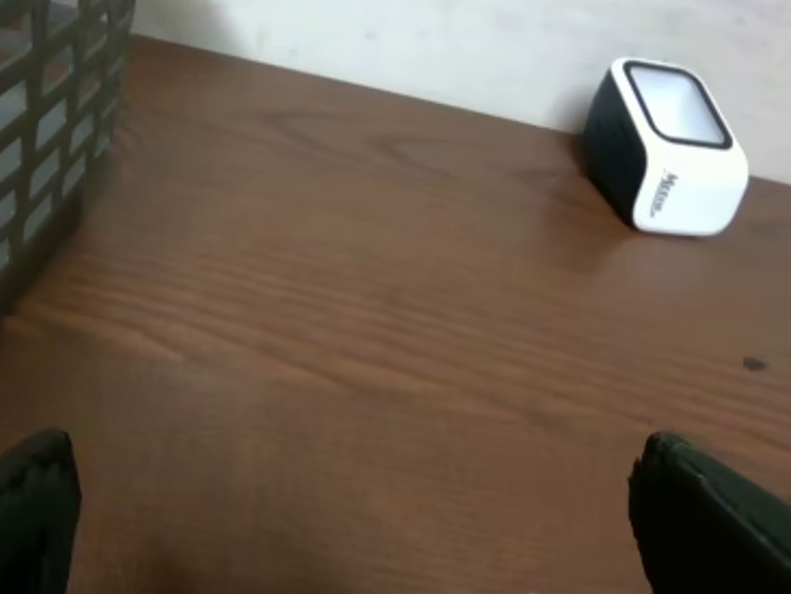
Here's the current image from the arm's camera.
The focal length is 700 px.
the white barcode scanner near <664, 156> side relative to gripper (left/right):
right
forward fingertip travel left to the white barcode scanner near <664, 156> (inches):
15.0
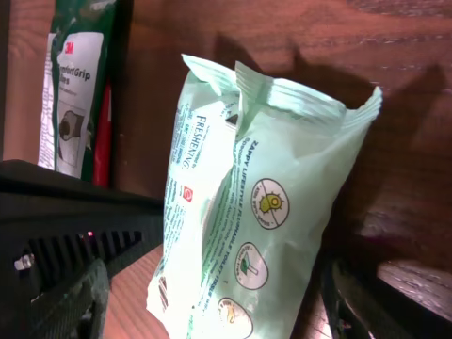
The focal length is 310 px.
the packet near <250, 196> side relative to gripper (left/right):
right
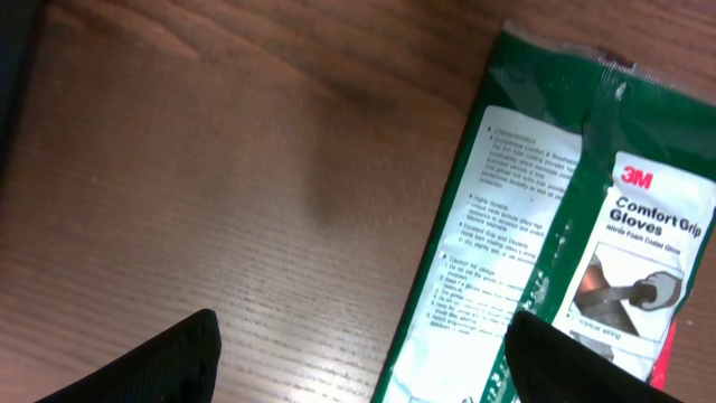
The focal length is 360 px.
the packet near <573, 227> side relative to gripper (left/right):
right
